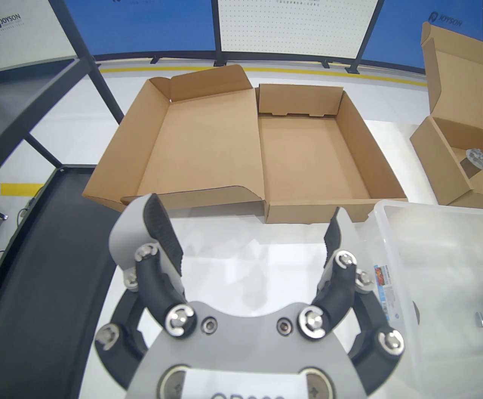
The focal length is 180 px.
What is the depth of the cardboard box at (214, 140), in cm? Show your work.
Physical size ≈ 46.0 cm
Edge pixels: (116, 132), (382, 154)
Size in pixels = √((382 - 116)² + (154 - 132)²) = 267 px
Depth = focal length · physical size / size in pixels = 180 · 46.0 / 267 = 31.0 cm
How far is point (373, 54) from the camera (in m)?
1.382
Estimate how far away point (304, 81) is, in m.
1.411
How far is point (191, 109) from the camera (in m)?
0.396
